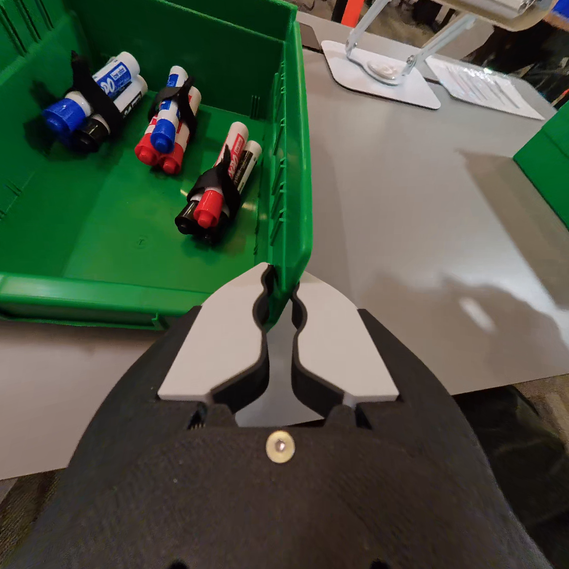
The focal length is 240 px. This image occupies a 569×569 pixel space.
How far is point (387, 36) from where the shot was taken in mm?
2838

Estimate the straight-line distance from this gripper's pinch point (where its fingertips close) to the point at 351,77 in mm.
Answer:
468

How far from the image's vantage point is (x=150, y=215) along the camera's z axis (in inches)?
8.06

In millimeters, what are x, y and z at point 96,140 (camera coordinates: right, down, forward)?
(-160, -122, 204)

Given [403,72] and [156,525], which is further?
[403,72]

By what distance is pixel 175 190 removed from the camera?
0.727ft

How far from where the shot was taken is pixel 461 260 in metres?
0.279

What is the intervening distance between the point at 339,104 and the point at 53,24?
1.100ft

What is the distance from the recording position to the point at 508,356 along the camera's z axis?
0.232m

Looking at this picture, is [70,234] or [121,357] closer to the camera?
[121,357]

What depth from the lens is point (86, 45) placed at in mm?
235

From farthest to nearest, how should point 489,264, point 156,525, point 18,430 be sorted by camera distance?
point 489,264 > point 18,430 > point 156,525

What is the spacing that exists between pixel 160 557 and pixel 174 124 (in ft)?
0.874

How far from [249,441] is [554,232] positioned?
20.73 inches

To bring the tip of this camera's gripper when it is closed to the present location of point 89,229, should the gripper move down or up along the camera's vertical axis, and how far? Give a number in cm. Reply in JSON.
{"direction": "up", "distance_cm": 3.4}

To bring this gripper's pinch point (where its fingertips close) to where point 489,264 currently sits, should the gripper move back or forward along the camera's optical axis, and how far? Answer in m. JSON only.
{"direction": "forward", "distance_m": 0.143}

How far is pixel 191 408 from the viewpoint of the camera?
6.1 centimetres

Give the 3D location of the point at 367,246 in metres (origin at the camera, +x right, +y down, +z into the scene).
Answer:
(0.088, -0.040, 0.253)

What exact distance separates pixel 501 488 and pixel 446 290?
0.615 feet

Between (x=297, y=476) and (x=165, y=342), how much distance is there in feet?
0.185

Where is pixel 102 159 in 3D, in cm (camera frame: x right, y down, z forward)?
(-16.5, -11.4, 21.7)

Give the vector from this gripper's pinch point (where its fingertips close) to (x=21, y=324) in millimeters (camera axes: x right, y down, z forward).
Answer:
(-163, 34, 5)

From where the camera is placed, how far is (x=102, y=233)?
18.8cm

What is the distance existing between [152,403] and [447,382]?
0.755 feet

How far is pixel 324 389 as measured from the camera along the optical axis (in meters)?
0.067

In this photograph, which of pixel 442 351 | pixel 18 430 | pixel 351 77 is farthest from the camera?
pixel 351 77

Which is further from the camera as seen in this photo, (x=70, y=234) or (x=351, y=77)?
(x=351, y=77)
